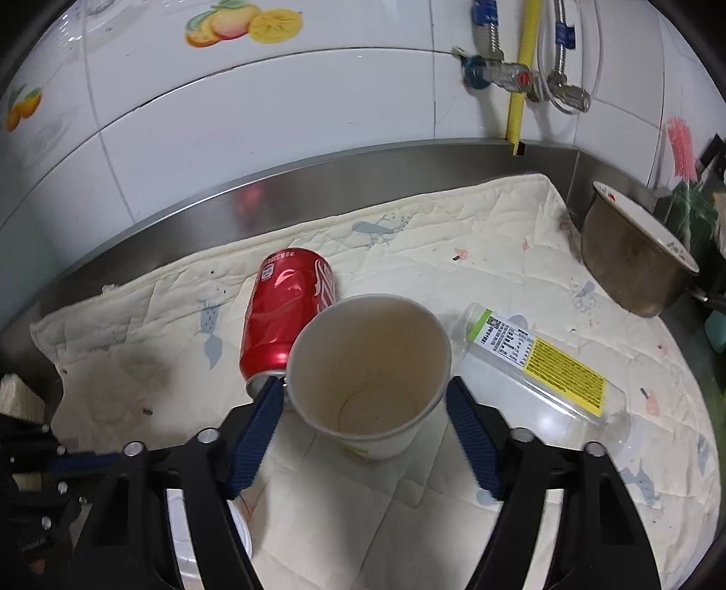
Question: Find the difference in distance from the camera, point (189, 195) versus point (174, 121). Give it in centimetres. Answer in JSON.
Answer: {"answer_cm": 5.3}

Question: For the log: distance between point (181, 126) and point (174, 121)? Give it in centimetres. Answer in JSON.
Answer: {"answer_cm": 0.8}

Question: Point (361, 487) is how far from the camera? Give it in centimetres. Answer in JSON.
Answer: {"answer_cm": 14.8}

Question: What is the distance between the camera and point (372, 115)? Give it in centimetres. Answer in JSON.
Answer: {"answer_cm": 22.4}

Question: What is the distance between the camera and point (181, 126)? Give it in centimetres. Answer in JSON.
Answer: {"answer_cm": 16.2}

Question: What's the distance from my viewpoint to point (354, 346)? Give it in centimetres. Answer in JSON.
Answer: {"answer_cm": 14.9}

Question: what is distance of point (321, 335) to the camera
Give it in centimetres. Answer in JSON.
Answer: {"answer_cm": 13.5}

